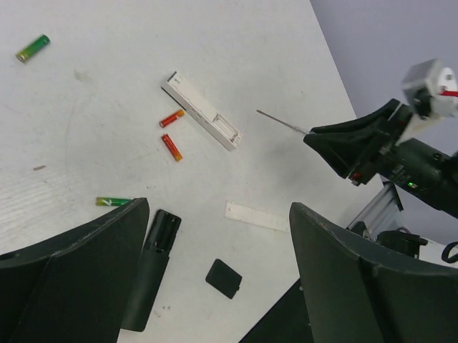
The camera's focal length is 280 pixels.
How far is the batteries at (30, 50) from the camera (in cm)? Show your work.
Actual size ≈ 4.4 cm
Endpoints: (19, 59), (48, 37)
Size in the image = sqrt((48 - 19)^2 + (59 - 37)^2) = 36 px
Distance = focal length * actual size / size in the image = 280 * 4.4 / 36 = 34.2 cm
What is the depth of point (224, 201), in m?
0.456
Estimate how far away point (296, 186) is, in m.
0.562
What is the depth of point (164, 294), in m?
0.375
